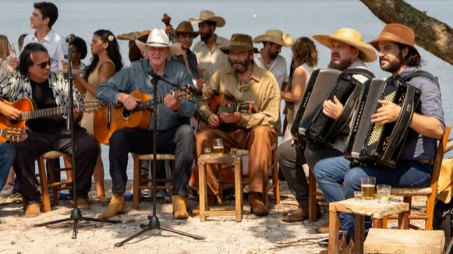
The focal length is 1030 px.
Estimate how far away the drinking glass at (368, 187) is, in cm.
628.9
